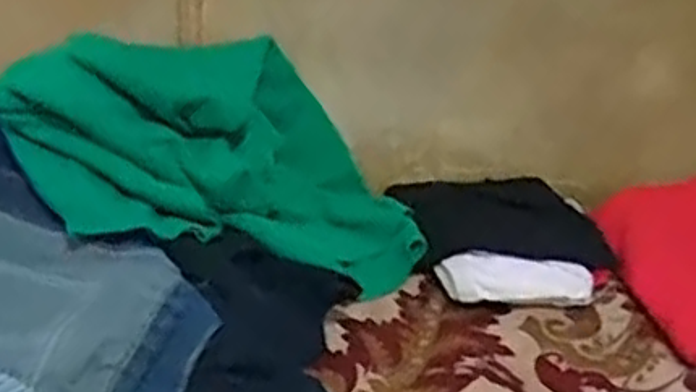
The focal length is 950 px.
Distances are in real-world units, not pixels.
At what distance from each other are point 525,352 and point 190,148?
28.5 centimetres

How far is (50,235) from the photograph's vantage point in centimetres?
65.7

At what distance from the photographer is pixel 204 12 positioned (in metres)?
0.805

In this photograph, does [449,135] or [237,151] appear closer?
[237,151]

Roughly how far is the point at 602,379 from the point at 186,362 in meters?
0.288

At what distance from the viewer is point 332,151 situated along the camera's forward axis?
0.776 m

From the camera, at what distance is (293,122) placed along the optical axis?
0.767 m

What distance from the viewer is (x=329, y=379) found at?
0.628 meters

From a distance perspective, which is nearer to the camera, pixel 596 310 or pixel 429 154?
pixel 596 310

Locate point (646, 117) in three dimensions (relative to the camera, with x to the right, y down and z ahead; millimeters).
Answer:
(281, -74, 886)

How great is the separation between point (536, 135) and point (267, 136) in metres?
0.346

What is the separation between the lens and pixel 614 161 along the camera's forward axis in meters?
0.967

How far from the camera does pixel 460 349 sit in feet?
2.197

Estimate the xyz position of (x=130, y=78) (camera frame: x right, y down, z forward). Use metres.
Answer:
(-0.157, -0.085, 0.691)

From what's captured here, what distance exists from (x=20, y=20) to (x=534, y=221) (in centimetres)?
45.1

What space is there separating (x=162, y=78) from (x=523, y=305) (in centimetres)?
31.9

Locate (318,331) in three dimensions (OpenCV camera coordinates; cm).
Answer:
(-2.0, 9.3, 65.0)

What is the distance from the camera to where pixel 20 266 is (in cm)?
62.5

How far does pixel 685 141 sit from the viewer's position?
2.920 ft

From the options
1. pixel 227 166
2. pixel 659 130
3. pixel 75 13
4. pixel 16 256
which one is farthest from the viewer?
pixel 659 130

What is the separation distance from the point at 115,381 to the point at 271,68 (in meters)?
0.312

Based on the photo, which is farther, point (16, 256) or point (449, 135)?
point (449, 135)

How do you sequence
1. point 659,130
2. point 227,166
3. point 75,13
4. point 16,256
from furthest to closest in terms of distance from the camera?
point 659,130 > point 75,13 > point 227,166 > point 16,256
